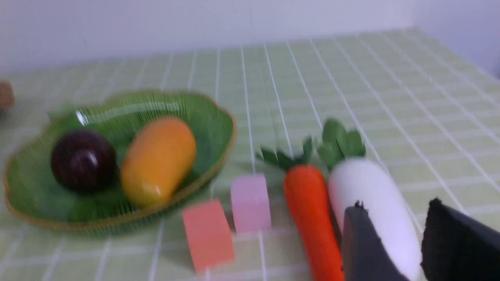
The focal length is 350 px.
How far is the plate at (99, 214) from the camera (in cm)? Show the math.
Real size ≈ 24.7 cm
Edges: (5, 195), (236, 130)
Size in pixels = √((236 − 5)² + (195 − 130)²) = 240 px
Distance from the camera = focal length × real size ÷ size in pixels = 350 × 24.7 ÷ 240 = 36.0 cm
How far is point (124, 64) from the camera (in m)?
0.772
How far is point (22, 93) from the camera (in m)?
0.679
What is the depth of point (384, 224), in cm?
28.5
